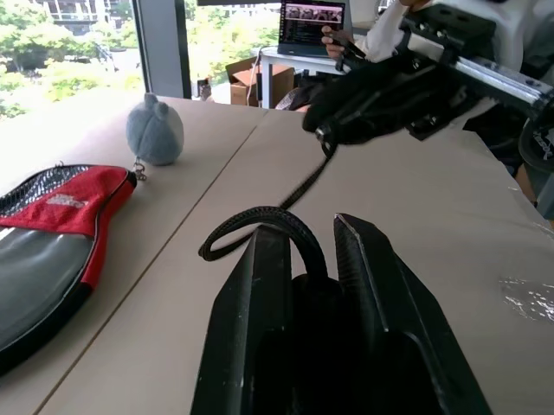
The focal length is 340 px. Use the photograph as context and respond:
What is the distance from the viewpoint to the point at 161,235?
0.973ft

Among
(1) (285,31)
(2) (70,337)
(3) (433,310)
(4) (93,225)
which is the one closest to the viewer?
(3) (433,310)

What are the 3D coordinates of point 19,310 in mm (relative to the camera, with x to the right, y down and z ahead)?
(-156, 62, 203)

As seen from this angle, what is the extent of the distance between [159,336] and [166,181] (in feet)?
0.666

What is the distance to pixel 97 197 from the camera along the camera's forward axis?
11.95 inches

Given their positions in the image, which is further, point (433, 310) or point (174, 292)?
point (174, 292)

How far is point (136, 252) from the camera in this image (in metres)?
0.277

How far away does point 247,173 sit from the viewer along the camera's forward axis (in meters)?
0.397

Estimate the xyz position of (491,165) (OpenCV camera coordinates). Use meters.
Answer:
(0.281, -0.057, 0.443)

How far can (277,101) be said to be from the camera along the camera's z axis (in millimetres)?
1134

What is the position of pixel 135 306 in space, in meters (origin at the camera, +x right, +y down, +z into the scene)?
(-0.097, 0.067, 0.232)

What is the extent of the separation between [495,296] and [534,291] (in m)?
0.034

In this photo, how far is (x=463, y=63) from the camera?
136 millimetres

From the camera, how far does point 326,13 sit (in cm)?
106.1

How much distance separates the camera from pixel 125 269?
0.261 m

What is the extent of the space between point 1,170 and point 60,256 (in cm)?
20.8

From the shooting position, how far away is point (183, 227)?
1.010ft

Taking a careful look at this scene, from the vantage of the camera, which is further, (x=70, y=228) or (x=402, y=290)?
(x=70, y=228)

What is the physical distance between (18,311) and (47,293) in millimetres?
18

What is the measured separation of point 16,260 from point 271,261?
247 millimetres

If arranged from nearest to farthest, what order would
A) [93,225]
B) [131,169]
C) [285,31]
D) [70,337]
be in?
[70,337] → [93,225] → [131,169] → [285,31]

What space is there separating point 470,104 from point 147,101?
313 millimetres

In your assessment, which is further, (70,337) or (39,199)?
(39,199)
